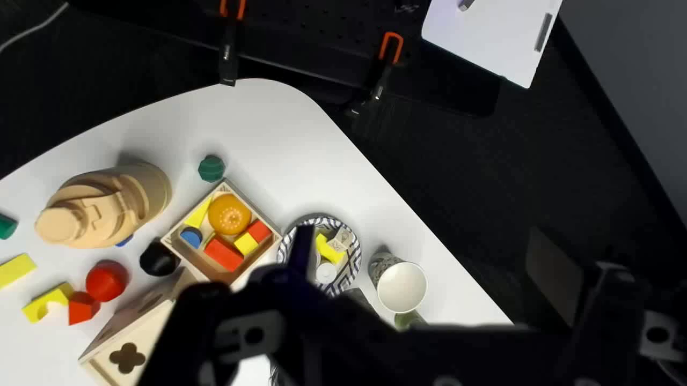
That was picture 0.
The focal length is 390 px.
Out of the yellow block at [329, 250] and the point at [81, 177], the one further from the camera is the yellow block at [329, 250].
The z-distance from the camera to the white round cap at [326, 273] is 691 millimeters.
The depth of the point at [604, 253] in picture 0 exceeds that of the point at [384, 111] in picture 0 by 360 millimeters.
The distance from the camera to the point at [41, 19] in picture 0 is 1178 millimeters.
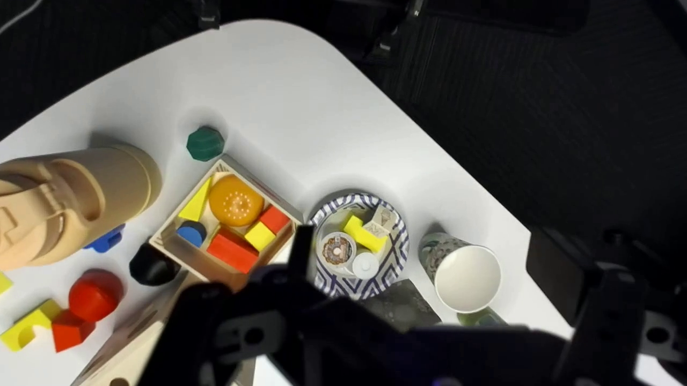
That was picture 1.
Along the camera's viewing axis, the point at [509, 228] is 612 millimeters out.
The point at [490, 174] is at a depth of 1470 millimeters.
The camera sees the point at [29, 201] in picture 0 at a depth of 601 millimeters.
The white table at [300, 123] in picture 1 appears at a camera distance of 526 millimeters.
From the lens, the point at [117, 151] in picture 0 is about 622 millimeters away.
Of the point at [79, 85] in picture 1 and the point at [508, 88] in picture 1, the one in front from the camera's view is the point at [79, 85] in picture 1.
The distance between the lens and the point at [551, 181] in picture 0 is 1789 millimeters.
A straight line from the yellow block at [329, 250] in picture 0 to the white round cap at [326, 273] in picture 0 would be 39 millimeters long.
